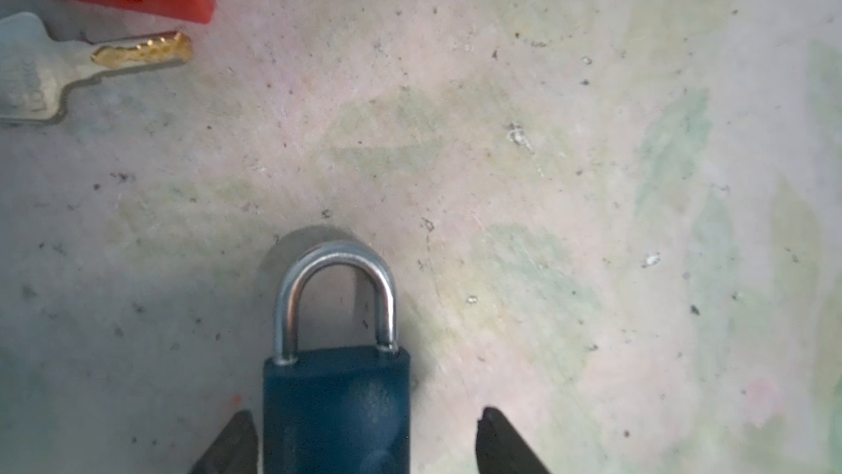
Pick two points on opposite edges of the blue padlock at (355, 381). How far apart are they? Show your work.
Actual size ≈ 3.5 cm
Edges: (263, 381), (409, 381)
Apparent size = 409 − 263 = 146 px
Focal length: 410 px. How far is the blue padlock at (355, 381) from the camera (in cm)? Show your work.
Depth = focal length × actual size / apparent size = 410 × 3.5 / 146 = 9.8 cm
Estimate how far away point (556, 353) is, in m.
0.124
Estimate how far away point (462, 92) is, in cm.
11.7
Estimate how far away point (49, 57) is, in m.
0.096
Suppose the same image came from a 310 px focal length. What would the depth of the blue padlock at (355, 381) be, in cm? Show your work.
Depth = focal length × actual size / apparent size = 310 × 3.5 / 146 = 7.4 cm
